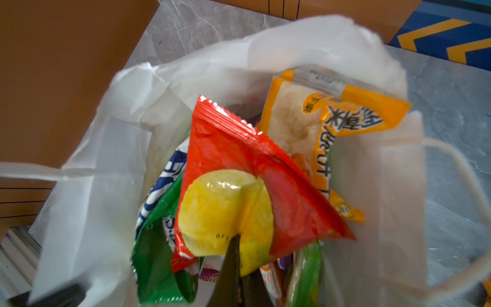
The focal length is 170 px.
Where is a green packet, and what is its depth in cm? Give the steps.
Position in the image: (302, 291)
Edge pixels: (292, 272), (319, 275)
Apparent size = sqrt((319 - 292)^2 + (275 - 272)^2) = 27 px
True size ≈ 1.8 cm
Depth = focal length * true size / apparent size = 170 * 1.8 / 27 = 11.3 cm
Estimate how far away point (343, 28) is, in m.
0.089
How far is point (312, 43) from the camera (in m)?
0.099
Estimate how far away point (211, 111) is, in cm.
7.5
